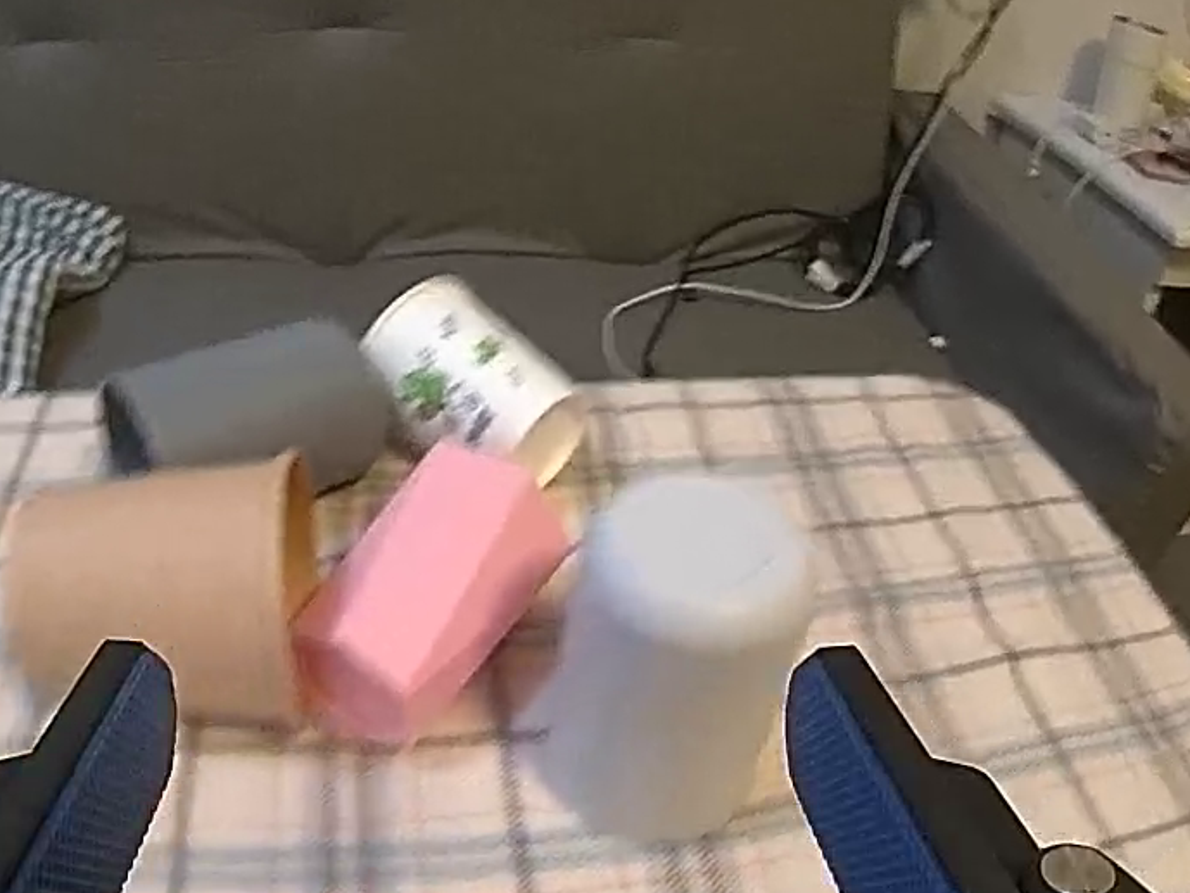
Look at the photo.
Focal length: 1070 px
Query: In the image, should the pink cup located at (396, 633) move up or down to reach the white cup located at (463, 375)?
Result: Up
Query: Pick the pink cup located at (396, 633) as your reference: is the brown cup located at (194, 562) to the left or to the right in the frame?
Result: Left
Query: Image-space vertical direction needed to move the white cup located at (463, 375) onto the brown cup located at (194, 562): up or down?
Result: Down
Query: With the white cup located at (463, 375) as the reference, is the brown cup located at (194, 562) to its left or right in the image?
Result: Left
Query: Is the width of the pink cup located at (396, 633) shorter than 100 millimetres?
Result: Yes
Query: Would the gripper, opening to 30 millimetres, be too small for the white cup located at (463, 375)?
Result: Yes
